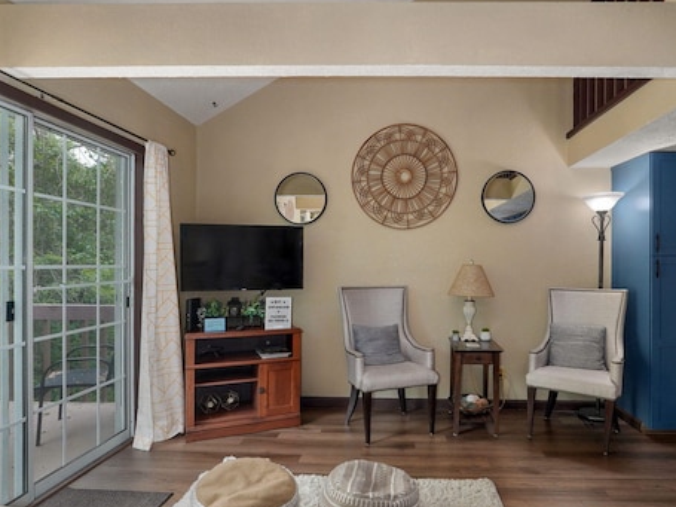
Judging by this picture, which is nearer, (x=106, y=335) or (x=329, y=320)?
(x=106, y=335)

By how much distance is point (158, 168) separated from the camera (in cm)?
351

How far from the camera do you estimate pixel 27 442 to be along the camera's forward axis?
2.57 meters

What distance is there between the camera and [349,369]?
11.7ft

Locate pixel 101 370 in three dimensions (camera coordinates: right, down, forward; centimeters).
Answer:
(-155, 79, 323)

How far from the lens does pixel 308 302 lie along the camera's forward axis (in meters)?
4.15

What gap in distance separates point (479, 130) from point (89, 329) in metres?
3.36

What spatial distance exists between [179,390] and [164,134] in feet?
6.40

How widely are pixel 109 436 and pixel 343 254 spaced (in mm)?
2197

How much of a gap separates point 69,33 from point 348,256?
2.45 meters

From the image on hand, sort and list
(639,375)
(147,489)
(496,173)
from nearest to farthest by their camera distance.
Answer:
(147,489)
(639,375)
(496,173)

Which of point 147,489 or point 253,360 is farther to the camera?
point 253,360

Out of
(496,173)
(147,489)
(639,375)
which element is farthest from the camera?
(496,173)

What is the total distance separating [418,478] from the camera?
265cm

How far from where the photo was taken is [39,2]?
7.92 feet

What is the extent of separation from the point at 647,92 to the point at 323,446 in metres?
3.08

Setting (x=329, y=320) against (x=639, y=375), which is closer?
(x=639, y=375)

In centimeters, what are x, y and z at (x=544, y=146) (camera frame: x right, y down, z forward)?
(184, -95, 392)

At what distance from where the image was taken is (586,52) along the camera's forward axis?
6.59 feet

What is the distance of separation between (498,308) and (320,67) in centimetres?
265

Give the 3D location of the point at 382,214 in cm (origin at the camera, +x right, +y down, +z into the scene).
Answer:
(41, -34, 407)

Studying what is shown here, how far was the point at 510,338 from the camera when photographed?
3903 millimetres

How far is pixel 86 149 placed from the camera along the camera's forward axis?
3155 millimetres
